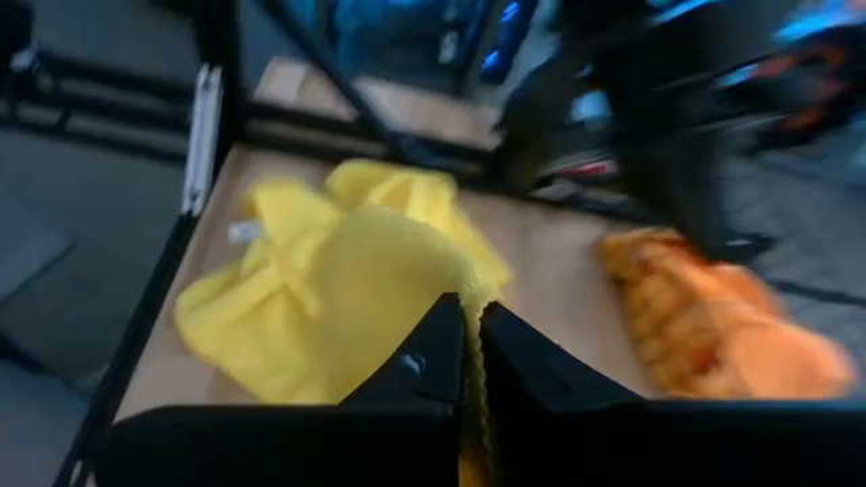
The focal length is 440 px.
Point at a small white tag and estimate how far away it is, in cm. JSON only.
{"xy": [245, 230], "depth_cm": 43.9}
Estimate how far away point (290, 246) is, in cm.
44.5
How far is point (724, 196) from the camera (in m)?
0.255
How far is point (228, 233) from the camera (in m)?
0.473
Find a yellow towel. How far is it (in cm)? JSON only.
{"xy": [299, 317], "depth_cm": 42.5}
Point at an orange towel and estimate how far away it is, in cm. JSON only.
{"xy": [723, 345], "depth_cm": 43.5}
